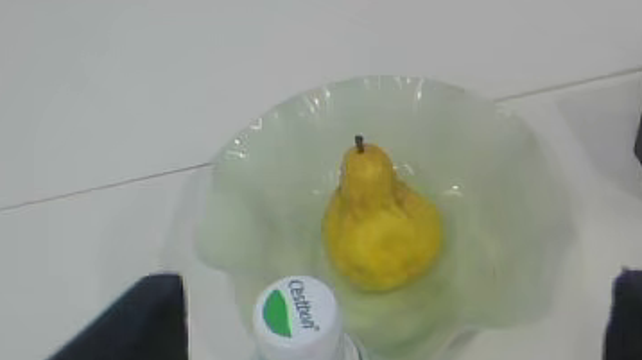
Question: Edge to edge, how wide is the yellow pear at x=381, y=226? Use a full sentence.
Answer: The real width of the yellow pear at x=381, y=226 is roughly 69 mm.

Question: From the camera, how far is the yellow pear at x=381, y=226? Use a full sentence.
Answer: Looking through the camera, the yellow pear at x=381, y=226 is about 500 mm away.

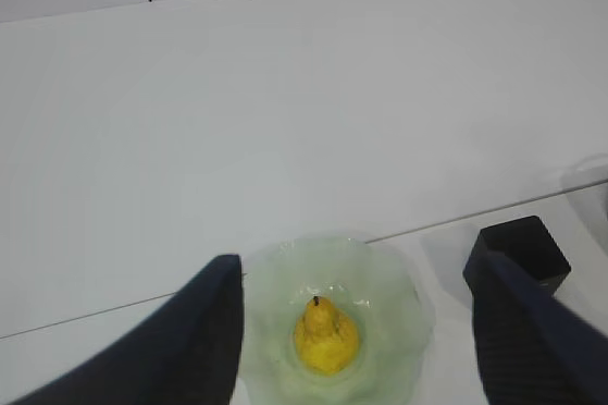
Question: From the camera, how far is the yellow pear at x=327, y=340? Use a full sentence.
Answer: Looking through the camera, the yellow pear at x=327, y=340 is about 556 mm away.

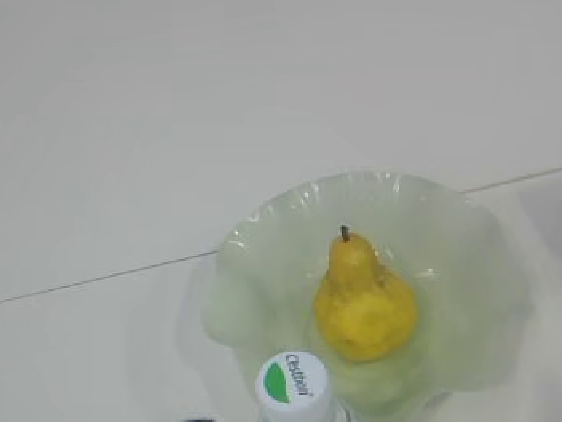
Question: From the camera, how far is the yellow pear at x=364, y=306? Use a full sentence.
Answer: Looking through the camera, the yellow pear at x=364, y=306 is about 510 mm away.

